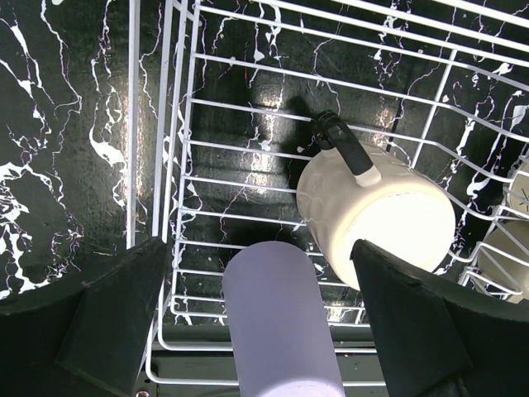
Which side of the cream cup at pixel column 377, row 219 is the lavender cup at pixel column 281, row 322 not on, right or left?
right
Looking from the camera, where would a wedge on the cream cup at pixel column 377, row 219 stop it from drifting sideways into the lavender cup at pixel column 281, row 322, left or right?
left
